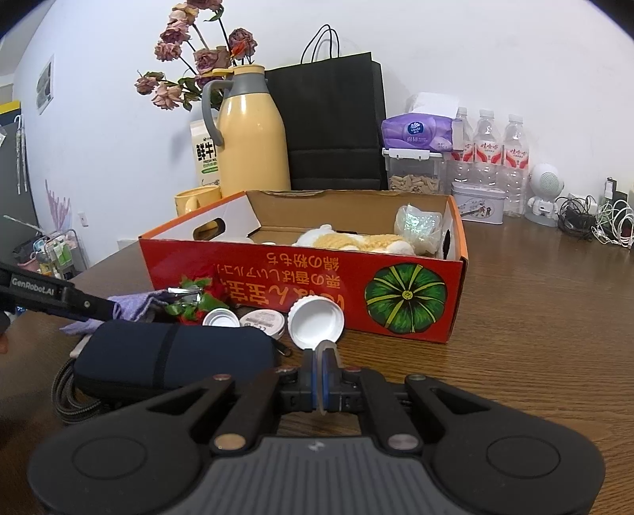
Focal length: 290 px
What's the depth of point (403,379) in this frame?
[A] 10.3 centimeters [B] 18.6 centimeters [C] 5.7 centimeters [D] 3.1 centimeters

[B]

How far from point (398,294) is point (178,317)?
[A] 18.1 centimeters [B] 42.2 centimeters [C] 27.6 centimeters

[A]

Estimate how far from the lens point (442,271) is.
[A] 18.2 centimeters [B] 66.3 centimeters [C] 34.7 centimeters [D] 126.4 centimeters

[A]

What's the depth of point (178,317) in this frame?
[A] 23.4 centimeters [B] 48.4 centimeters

[A]

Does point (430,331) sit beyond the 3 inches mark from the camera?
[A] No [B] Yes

[B]

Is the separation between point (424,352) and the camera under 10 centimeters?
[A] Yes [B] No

[B]

